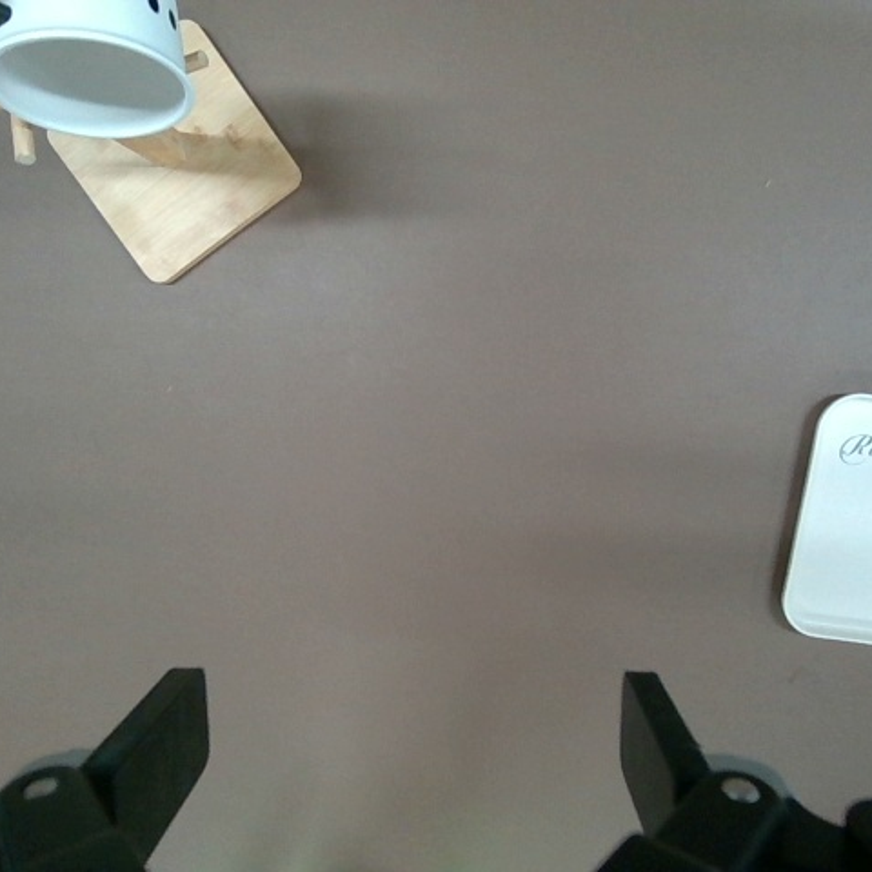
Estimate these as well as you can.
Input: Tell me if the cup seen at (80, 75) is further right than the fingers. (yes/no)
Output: No.
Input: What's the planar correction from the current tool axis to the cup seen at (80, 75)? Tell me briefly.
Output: It's 19.1cm left and 23.9cm up in the gripper's frame.
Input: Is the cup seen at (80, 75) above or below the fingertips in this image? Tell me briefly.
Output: In the image, the cup seen at (80, 75) is above the fingertips.
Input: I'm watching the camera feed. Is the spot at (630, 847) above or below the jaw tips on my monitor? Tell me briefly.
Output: In the image, the spot at (630, 847) is below the jaw tips.
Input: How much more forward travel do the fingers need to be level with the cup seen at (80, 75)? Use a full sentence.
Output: Only counting the approach direction, the cup seen at (80, 75) is forward of the fingertip plane by 22.8cm.
